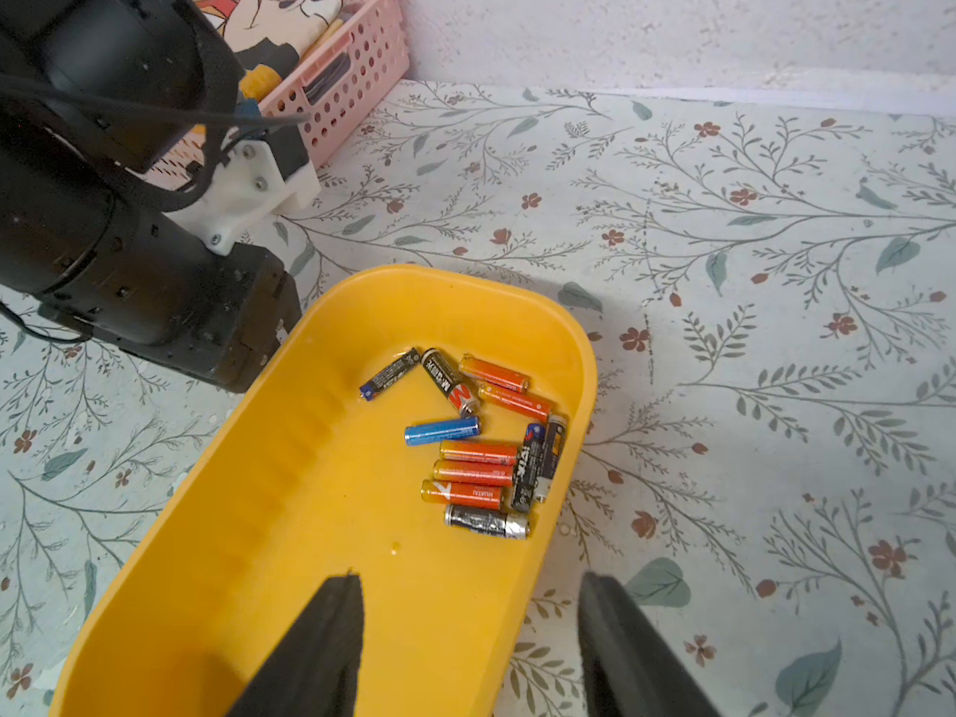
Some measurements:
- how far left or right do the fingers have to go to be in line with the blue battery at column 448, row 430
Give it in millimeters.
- Left: 14 millimeters.
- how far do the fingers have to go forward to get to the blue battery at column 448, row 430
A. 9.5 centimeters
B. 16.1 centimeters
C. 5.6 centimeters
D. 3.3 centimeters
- B
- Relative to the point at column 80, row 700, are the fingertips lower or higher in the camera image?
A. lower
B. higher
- B
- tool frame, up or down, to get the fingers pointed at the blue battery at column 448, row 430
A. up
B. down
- B
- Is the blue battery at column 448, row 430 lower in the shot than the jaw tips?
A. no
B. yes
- A
